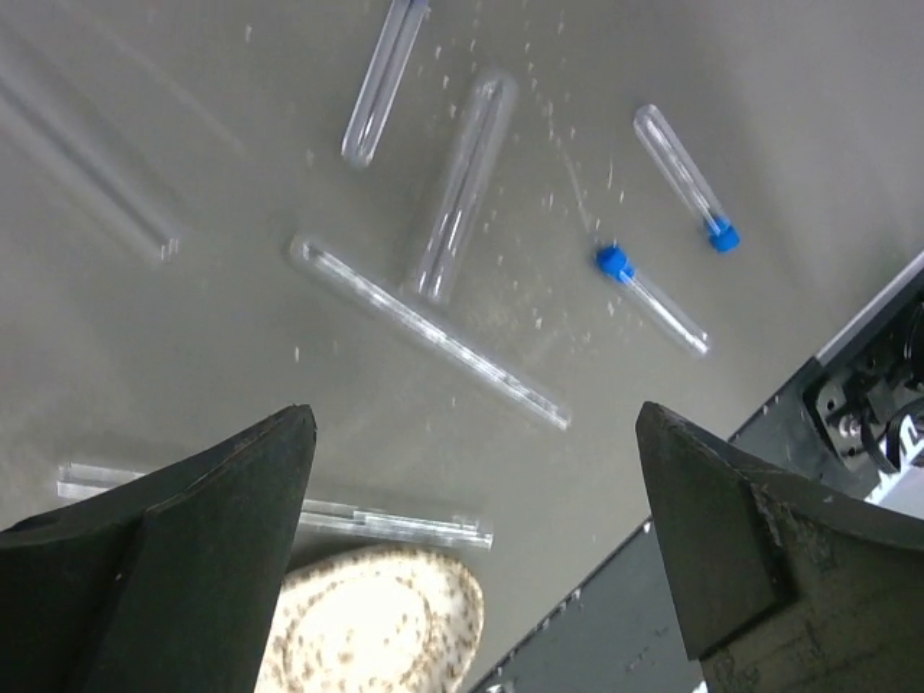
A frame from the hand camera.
Looking from the blue-capped vial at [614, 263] in the image, is the round speckled disc up or down?
(A) down (B) up
(A) down
Is it true that advancing the gripper 5.8cm would make its fingertips overshoot the blue-capped vial?
(A) Yes (B) No
(B) No
To bring the blue-capped vial over to the tube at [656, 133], does the robot need to move it down or up in the image?
(A) down (B) up
(B) up
Is the blue-capped vial positioned on the right or on the left of the round speckled disc, as seen in the image?
(A) left (B) right
(B) right
Horizontally, relative to the tube, is the round speckled disc left or right in the picture?
(A) right (B) left
(B) left
